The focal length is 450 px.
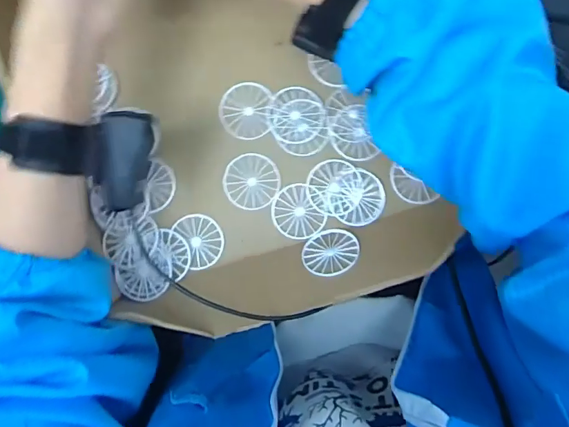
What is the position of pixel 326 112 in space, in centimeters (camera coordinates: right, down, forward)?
(3.9, -9.2, 40.3)

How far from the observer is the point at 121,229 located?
1.374ft

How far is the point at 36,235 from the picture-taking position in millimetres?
313

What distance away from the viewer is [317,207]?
0.41 metres

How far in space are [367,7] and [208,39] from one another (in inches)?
8.25

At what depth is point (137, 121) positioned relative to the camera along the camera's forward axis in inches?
12.47

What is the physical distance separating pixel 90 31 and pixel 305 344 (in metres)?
0.35

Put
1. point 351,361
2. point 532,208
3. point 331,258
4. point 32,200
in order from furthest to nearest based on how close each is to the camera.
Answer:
point 351,361, point 331,258, point 32,200, point 532,208

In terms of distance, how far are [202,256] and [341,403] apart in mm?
183

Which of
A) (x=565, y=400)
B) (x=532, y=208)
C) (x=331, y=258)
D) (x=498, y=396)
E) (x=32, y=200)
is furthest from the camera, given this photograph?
(x=331, y=258)

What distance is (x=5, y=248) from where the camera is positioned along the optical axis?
11.92 inches

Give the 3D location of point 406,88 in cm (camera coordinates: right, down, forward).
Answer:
(7.6, -7.8, 27.2)

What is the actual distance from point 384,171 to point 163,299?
0.772ft

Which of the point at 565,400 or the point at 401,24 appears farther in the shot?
the point at 401,24

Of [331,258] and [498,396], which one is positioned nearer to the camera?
[498,396]

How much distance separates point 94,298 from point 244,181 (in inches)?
6.26

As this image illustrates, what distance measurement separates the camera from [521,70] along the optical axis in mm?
265

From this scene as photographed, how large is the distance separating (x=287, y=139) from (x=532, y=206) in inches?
8.69

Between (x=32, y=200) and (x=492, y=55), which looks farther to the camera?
(x=32, y=200)

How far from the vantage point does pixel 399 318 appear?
482 mm

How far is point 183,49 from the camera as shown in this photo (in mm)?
440

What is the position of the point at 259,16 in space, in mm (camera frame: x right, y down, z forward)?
(-23, -191, 435)

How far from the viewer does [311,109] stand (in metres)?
0.40
